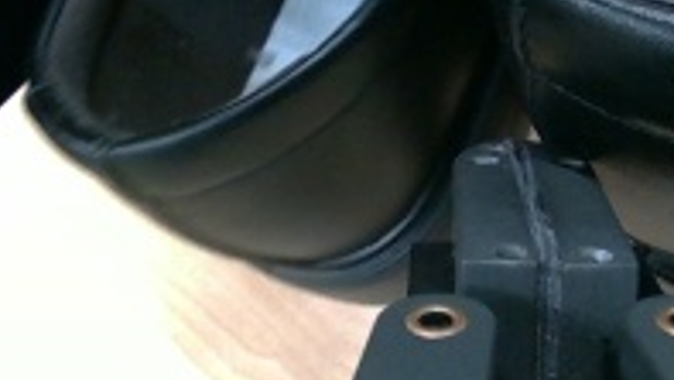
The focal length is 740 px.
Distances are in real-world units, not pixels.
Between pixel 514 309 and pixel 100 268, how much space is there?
1.145 ft

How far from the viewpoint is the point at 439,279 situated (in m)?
0.091

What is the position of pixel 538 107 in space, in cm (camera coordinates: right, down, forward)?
(3.0, -1.2, 10.5)

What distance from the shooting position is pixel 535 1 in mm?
87

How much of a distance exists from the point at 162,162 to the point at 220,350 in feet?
0.706

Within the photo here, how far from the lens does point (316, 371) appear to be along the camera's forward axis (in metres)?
0.307

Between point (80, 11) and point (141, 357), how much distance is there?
21.7cm

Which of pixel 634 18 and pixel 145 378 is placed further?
pixel 145 378

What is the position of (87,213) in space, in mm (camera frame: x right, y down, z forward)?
(-133, 13, 430)

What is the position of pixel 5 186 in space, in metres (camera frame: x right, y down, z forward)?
(-0.196, -0.003, 0.482)

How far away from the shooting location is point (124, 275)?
389 mm

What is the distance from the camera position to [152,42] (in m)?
0.183

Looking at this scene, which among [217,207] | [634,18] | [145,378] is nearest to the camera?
[634,18]

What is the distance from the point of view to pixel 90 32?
17.2 cm

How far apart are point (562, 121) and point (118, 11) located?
117mm

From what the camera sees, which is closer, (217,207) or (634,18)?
(634,18)

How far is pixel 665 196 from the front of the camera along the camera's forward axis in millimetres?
96

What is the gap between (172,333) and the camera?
354 mm

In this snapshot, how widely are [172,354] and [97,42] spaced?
0.671 feet

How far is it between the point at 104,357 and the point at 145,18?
0.736 ft

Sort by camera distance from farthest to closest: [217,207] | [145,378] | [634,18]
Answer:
[145,378]
[217,207]
[634,18]

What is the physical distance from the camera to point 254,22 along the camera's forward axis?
200 mm
